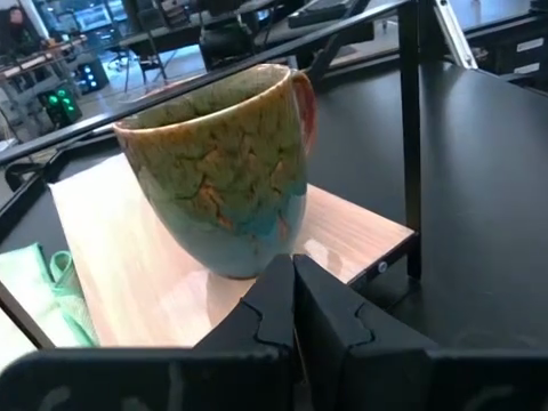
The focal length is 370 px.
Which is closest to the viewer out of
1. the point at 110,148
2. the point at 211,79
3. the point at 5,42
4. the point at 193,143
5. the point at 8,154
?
the point at 8,154

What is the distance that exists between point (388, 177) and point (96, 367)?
1.254 feet

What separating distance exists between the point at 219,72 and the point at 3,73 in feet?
15.307

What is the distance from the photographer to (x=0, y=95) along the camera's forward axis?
3766mm

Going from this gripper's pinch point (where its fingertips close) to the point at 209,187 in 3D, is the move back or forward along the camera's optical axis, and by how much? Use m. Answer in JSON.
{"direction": "forward", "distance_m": 0.071}

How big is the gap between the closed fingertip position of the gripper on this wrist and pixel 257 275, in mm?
131

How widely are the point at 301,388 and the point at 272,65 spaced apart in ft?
0.630

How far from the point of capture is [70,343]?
25.8cm

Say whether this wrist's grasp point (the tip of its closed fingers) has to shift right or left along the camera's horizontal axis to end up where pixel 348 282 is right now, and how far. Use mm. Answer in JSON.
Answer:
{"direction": "right", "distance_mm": 39}

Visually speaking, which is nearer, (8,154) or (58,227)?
(8,154)

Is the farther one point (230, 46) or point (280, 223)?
point (230, 46)

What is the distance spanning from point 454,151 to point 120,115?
372 mm

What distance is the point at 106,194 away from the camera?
40.4 centimetres

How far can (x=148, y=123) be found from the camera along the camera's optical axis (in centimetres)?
23.3

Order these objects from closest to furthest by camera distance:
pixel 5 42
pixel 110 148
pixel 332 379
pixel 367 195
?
1. pixel 332 379
2. pixel 367 195
3. pixel 110 148
4. pixel 5 42

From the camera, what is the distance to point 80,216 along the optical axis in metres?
0.371

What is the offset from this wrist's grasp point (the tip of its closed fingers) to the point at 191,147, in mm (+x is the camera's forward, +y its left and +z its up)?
(58, 44, 47)

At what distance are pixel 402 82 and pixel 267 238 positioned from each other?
4.31 inches

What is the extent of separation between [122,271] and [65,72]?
459.2 cm

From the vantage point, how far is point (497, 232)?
28.9 centimetres

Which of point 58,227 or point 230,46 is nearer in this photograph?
point 58,227

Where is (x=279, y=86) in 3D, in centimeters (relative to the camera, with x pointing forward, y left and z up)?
(18.2, -0.2, 5.8)

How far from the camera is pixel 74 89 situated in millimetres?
4153

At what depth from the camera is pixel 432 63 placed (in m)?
0.653

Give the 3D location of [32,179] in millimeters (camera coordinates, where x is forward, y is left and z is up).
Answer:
(604, 408, 43)

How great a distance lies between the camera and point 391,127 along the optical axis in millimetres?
487

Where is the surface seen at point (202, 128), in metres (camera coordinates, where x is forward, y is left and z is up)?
(0.164, 0.032, 0.034)
